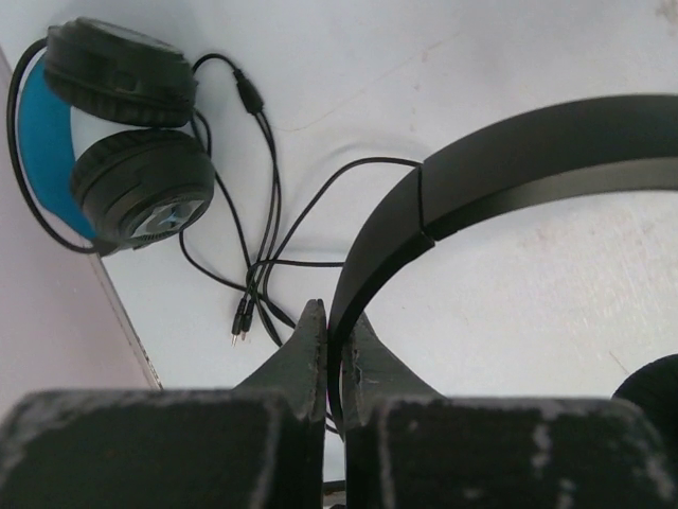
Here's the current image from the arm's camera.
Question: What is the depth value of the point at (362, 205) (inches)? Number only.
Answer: 13.6

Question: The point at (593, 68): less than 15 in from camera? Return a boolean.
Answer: True

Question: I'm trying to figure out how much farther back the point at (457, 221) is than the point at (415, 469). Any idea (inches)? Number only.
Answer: 1.9

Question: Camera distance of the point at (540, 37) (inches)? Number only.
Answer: 10.9

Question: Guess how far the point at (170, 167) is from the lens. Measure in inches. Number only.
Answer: 12.4

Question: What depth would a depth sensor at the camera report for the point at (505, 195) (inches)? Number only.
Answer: 3.0

